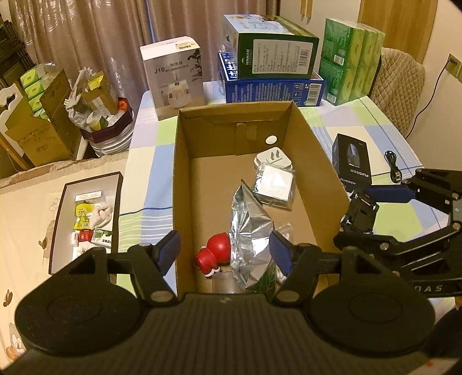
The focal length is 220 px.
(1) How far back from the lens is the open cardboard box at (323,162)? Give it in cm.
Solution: ~29.0 cm
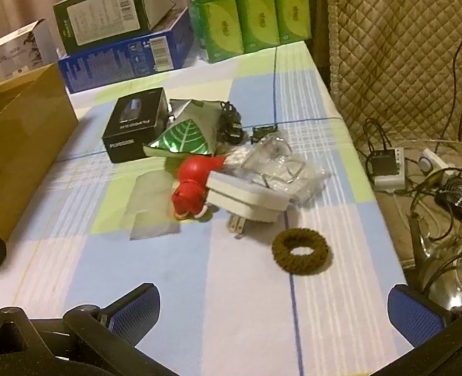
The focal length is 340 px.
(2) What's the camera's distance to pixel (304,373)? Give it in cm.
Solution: ~21.8 cm
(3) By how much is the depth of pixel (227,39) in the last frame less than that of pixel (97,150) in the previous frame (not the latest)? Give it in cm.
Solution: 31.5 cm
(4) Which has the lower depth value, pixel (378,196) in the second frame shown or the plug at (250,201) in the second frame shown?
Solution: the plug at (250,201) in the second frame shown
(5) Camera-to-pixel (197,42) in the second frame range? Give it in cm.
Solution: ~70.1 cm
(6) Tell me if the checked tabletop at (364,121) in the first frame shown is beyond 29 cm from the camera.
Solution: yes
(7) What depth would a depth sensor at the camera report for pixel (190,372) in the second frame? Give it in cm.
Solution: ~23.6 cm
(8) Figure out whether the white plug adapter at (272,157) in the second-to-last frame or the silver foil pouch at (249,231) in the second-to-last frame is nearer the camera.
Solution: the silver foil pouch
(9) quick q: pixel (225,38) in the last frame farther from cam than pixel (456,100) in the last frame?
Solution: no
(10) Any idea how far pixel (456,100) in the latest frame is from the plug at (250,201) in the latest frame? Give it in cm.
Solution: ~82.4 cm
